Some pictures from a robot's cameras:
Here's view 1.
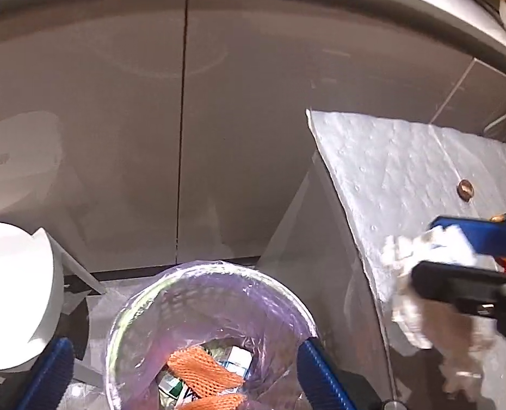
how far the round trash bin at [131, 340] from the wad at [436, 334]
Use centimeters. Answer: About 33.2 centimeters, straight-line.
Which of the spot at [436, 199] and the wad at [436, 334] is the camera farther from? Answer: My answer is the spot at [436, 199].
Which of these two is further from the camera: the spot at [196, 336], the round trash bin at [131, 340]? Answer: I think the spot at [196, 336].
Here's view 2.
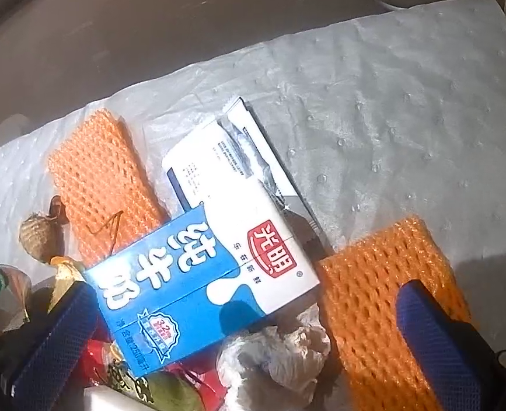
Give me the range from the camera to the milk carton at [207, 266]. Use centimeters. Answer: 17.0 centimeters, roughly.
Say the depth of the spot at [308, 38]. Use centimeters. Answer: I'd estimate 25.5 centimeters.
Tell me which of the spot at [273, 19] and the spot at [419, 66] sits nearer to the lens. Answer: The spot at [419, 66] is closest.
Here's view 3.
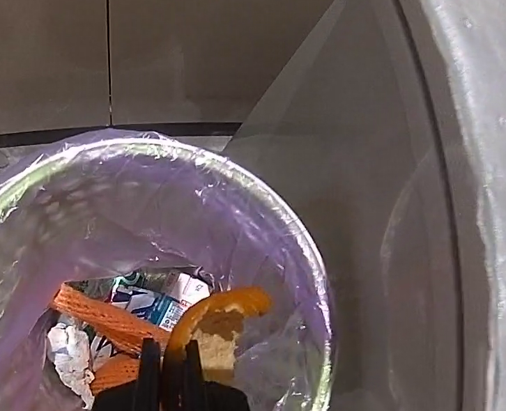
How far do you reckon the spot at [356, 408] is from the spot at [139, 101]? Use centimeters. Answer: I get 54.2 centimeters.
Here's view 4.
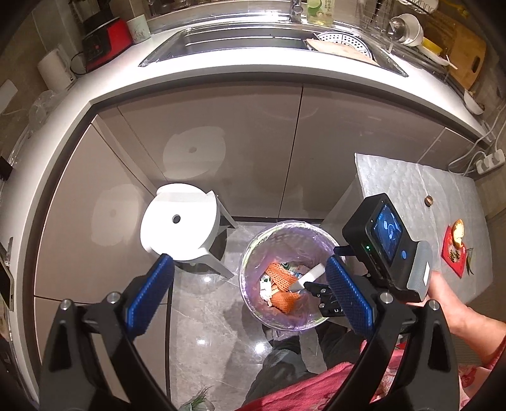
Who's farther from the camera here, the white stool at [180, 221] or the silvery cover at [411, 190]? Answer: It's the white stool.
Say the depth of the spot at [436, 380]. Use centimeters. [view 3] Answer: Depth: 18.3 centimeters.
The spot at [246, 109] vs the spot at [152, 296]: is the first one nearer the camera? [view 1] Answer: No.
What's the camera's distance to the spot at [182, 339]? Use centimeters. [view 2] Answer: I'd say 16.4 centimeters.
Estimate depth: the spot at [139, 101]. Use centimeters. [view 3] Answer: Around 64.5 centimeters.
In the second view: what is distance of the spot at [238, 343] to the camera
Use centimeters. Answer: It's 16.8 centimeters away.
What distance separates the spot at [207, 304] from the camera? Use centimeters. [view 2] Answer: Approximately 16.7 centimeters.
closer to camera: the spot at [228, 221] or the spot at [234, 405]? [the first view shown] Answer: That's the spot at [234, 405].
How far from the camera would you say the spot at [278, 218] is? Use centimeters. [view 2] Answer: The depth is 17.3 centimeters.
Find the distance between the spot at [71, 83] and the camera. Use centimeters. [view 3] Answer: The camera is 54.7 centimeters from the spot at [71, 83].
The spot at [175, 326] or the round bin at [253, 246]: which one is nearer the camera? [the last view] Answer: The round bin at [253, 246], I think.
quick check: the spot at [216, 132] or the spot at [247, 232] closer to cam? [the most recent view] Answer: I'd say the spot at [216, 132].
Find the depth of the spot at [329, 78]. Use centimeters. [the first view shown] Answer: 44.1 centimeters or so.
